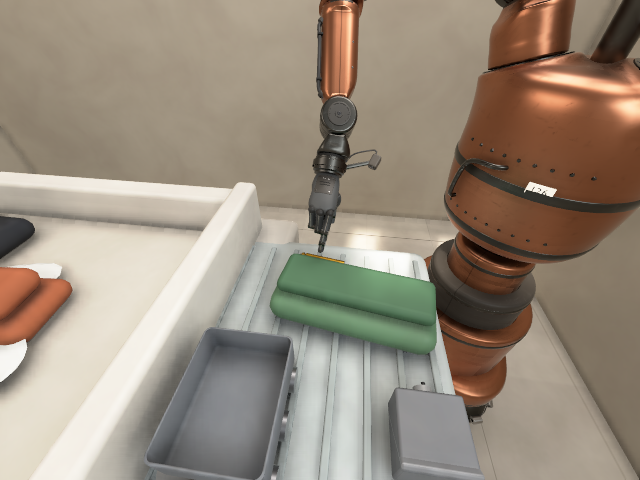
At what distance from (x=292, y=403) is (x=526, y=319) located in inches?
33.13

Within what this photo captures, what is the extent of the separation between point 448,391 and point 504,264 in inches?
18.43

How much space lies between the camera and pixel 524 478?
0.959 metres

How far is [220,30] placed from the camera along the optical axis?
147.0cm

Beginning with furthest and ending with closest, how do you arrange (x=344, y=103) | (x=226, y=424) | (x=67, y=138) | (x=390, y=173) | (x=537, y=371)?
1. (x=67, y=138)
2. (x=390, y=173)
3. (x=537, y=371)
4. (x=344, y=103)
5. (x=226, y=424)

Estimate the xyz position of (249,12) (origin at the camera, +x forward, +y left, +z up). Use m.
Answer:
(1.404, 0.362, 1.168)

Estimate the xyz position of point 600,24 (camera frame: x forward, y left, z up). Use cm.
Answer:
(127.1, -130.3, 100.1)

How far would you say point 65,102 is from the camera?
1.843 meters

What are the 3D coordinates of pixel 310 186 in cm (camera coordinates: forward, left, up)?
(203.1, 7.1, 39.7)

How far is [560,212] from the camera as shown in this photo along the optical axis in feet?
1.684

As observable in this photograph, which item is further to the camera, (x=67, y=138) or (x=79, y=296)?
(x=67, y=138)

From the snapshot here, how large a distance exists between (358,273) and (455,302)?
494 millimetres

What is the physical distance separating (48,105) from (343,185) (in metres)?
2.099

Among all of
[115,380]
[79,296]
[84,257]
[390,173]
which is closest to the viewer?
[115,380]

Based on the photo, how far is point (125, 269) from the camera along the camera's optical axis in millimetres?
583

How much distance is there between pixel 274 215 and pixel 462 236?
59.55 inches

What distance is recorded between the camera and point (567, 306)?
4.349 ft

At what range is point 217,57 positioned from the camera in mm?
1555

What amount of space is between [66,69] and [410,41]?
6.767 ft

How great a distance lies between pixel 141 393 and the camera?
31.9cm

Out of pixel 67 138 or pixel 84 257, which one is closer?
pixel 84 257

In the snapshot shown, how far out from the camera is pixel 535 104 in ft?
1.549
